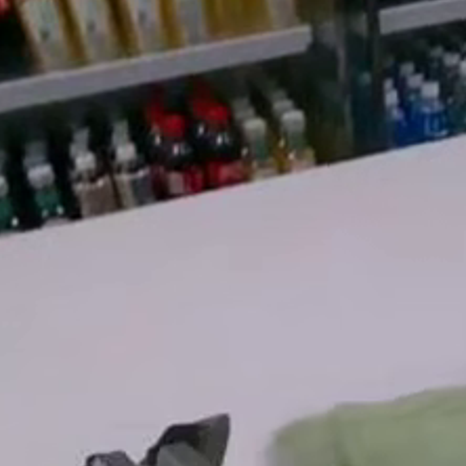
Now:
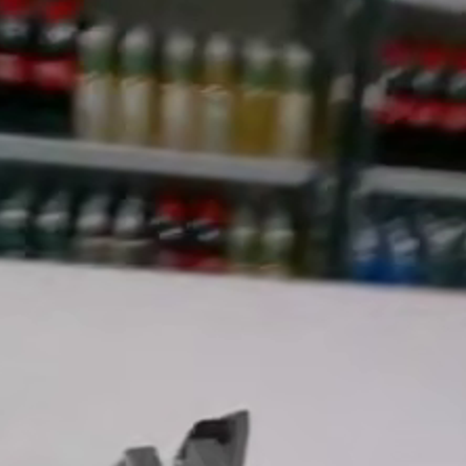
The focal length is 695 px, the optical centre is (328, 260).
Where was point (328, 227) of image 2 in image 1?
[346, 93]
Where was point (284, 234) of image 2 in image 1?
[296, 115]
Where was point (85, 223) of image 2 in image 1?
[76, 168]
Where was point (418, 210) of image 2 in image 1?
[428, 48]
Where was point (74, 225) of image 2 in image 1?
[64, 174]
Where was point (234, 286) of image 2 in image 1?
[370, 176]
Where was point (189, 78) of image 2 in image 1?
out of view
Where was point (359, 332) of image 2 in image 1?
out of view
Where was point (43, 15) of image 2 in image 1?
out of view
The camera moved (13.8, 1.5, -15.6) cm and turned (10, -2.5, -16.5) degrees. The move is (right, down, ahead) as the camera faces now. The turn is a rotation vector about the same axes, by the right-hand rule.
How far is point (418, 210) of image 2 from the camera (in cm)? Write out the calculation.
Match in image 1: (428, 48)
Lens distortion: small
Corrected for the turn = (428, 48) rotated by (-10, 2.5, 16.5) degrees = (493, 212)
Shift in x = 493 - 418 = 75 px
Pixels from centre = 493 - 328 = 165 px
Depth = (focal length * move right - pixels from centre * move ahead) / shift = (695 * 13.8 - 165 * (-15.6)) / 75 = (9591 - (-2574)) / 75 = 12165 / 75 = 162.2 cm
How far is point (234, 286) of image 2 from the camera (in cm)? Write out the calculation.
Match in image 1: (370, 176)
Lens distortion: small
Corrected for the turn = (370, 176) rotated by (-10, 2.5, 16.5) degrees = (405, 316)
Shift in x = 405 - 234 = 171 px
Pixels from centre = 405 - 328 = 77 px
Depth = (focal length * move right - pixels from centre * move ahead) / shift = (695 * 13.8 - 77 * (-15.6)) / 171 = (9591 - (-1201.2)) / 171 = 10792.2 / 171 = 63.1 cm
